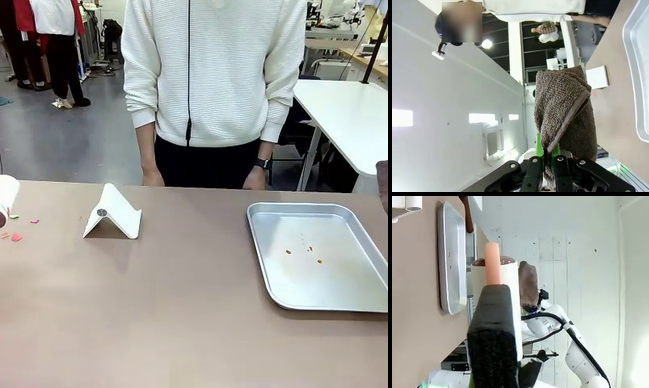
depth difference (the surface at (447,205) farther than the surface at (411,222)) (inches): 9.4
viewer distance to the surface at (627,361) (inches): 150.2
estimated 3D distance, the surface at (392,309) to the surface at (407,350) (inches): 4.2
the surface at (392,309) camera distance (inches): 18.4
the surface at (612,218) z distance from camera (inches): 165.7
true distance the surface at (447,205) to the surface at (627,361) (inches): 150.1
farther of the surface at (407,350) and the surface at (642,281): surface at (642,281)
